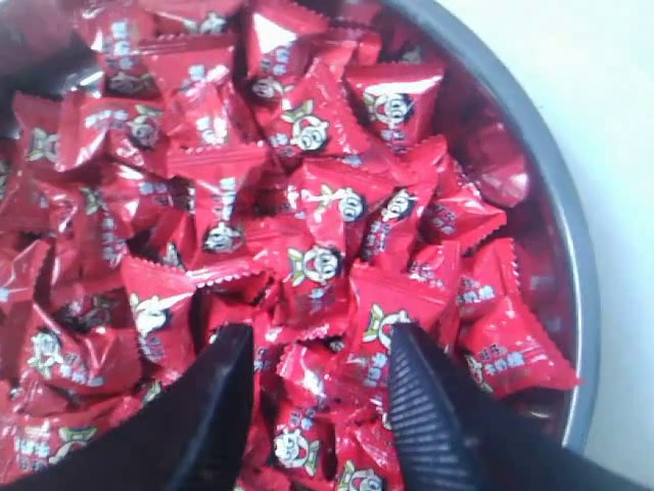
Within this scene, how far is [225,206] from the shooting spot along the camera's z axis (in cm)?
14.6

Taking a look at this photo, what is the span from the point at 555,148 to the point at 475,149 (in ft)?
0.090

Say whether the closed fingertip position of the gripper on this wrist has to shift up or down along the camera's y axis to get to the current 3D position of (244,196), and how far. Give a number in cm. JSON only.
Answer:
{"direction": "up", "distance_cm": 4.0}

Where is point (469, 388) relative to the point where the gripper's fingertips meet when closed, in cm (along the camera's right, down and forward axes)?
(2.5, -0.4, -3.4)

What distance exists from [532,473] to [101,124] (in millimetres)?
146

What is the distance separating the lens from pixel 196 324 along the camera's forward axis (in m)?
0.164

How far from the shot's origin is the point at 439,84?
153 mm

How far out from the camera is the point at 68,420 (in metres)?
0.148

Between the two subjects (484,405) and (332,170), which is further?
(332,170)

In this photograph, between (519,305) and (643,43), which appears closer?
(519,305)

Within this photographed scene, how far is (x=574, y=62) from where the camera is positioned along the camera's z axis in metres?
0.183

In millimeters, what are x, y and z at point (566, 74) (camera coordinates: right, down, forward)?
(87, -54, 183)

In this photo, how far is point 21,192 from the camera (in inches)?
6.40

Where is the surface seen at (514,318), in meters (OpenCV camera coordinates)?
(0.057, 0.029, 0.153)

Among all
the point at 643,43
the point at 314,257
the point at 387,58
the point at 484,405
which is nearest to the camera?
the point at 484,405

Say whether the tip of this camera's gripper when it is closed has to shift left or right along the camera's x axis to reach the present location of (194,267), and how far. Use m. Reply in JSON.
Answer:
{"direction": "left", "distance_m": 0.039}

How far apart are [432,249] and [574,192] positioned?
0.142 ft

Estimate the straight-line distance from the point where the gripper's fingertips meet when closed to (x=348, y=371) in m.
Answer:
0.035

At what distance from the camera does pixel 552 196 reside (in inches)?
5.71

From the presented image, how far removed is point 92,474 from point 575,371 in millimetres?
126

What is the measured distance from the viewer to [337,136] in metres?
0.154

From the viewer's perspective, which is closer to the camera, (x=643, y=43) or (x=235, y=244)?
(x=235, y=244)

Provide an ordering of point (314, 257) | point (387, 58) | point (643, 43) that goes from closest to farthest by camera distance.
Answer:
1. point (314, 257)
2. point (387, 58)
3. point (643, 43)

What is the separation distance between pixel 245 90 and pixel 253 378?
9.2cm

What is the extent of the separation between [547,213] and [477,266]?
2.7 centimetres

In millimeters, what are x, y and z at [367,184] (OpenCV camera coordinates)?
(13, -12, 154)

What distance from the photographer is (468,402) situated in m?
0.082
